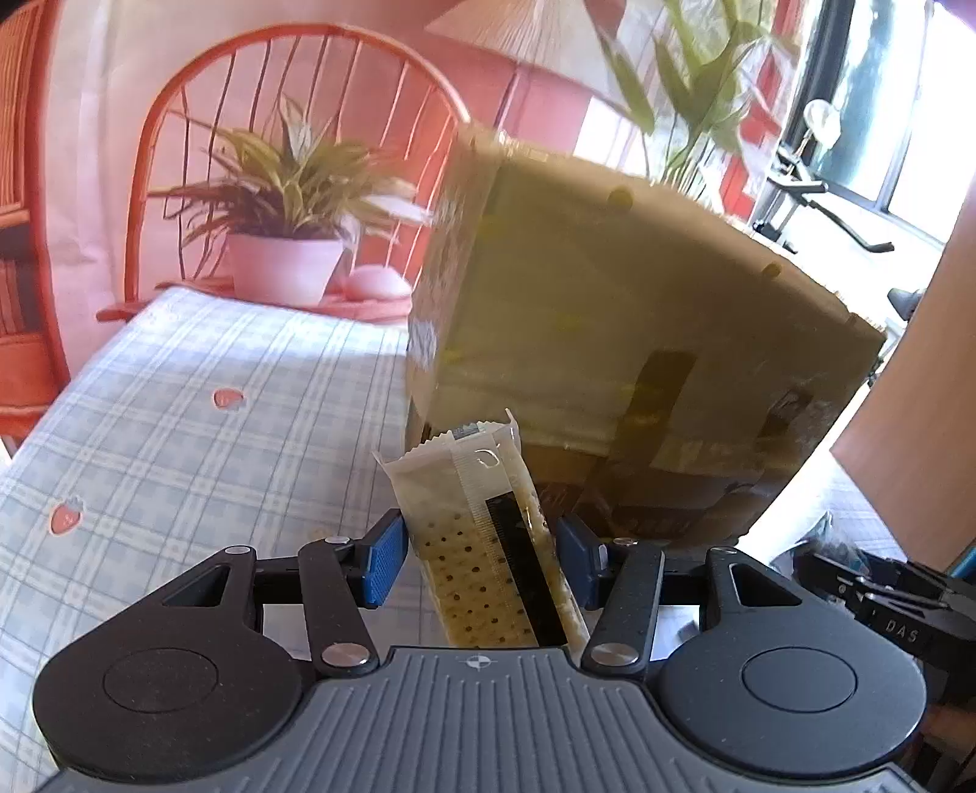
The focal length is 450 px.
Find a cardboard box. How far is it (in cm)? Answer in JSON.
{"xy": [610, 316], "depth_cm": 19.0}
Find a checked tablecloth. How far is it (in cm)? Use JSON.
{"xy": [182, 396], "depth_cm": 30.0}
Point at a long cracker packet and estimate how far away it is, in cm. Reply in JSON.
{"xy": [489, 549], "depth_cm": 12.6}
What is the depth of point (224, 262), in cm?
44.8
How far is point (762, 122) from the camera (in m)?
0.55
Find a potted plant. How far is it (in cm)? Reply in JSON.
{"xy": [286, 213], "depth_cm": 44.2}
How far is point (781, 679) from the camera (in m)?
0.04
